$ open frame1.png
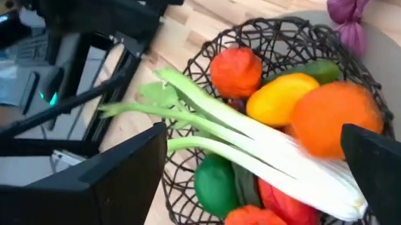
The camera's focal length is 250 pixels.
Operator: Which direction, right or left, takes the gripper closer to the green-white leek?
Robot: right
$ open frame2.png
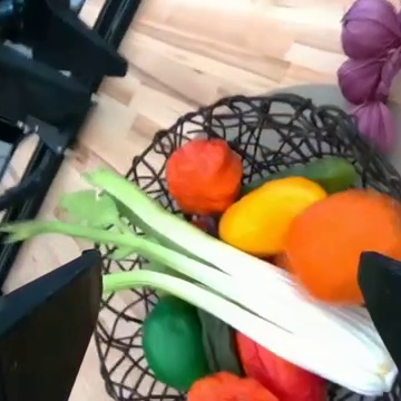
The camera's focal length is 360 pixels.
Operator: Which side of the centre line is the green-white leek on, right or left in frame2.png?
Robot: right
